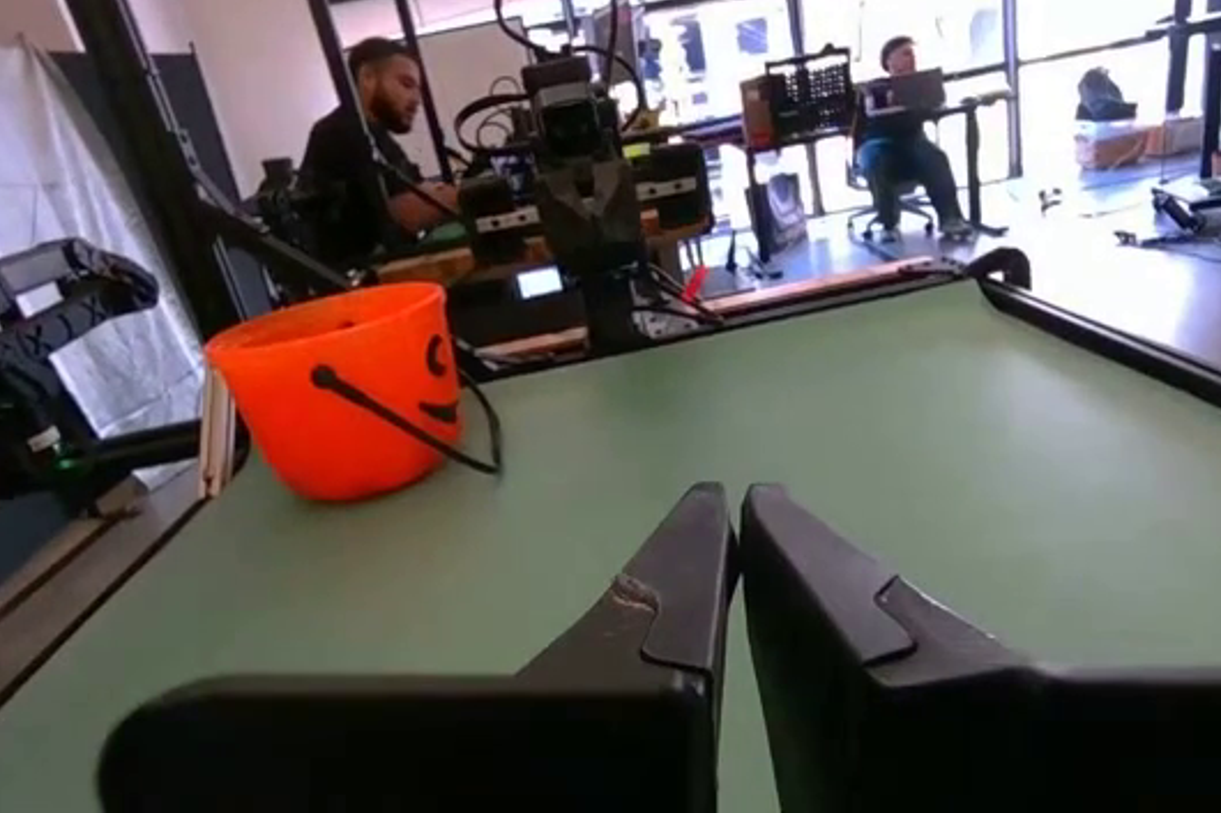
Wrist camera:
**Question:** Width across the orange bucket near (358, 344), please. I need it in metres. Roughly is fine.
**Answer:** about 0.15 m

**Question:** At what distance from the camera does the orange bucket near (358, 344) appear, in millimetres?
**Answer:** about 509 mm

